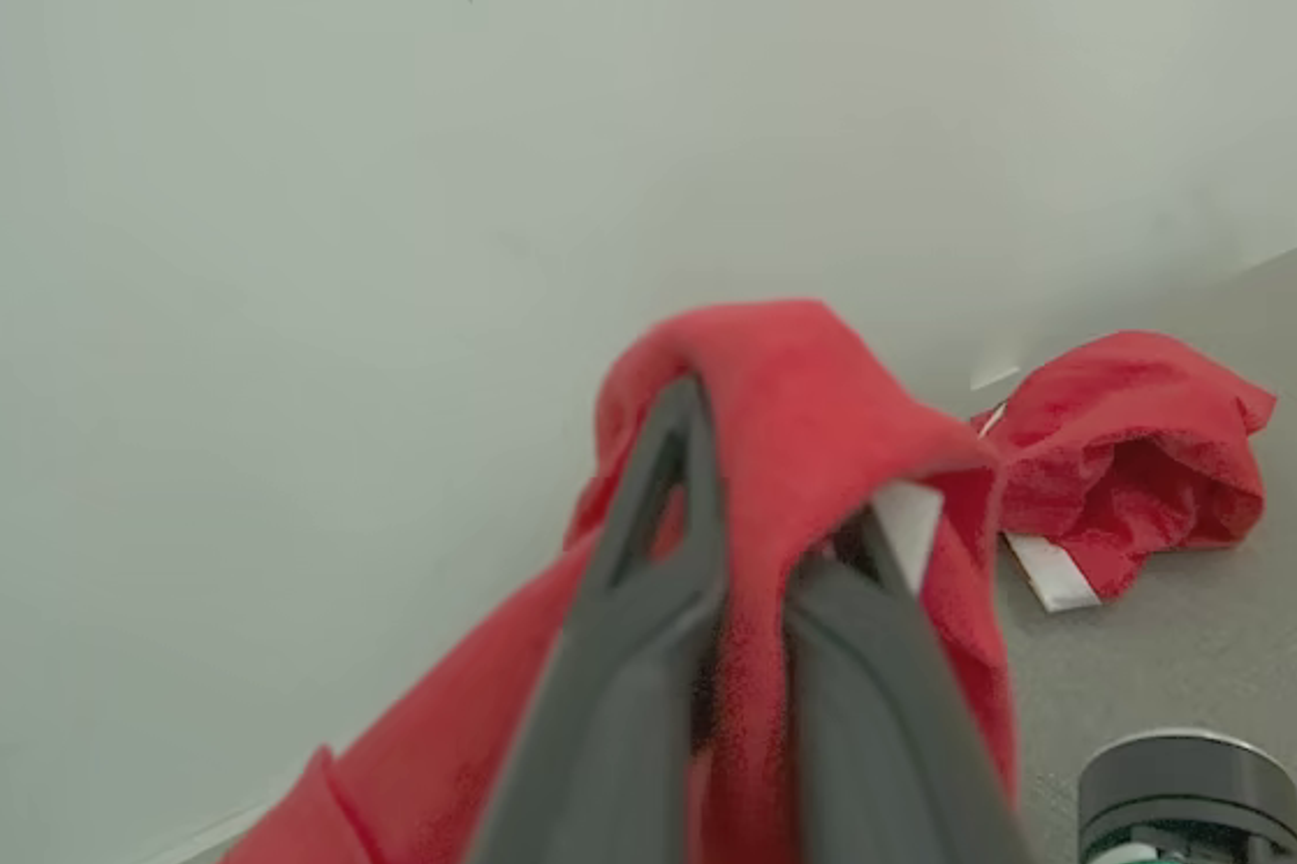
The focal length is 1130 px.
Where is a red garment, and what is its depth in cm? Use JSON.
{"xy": [1117, 432], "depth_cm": 55.3}
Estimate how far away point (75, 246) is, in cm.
58.7
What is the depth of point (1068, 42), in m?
1.098
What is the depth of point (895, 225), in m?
1.018
